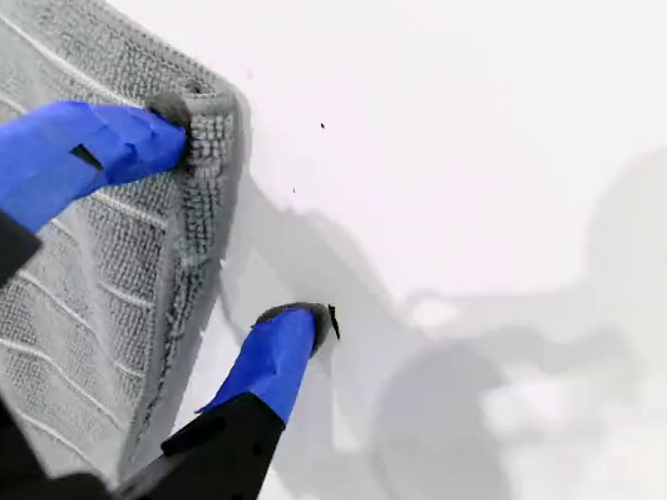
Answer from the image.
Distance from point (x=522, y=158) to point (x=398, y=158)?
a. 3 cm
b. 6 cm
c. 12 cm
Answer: a
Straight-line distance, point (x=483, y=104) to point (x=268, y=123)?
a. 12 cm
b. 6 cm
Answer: b
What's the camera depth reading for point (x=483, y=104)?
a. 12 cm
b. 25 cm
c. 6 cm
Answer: a
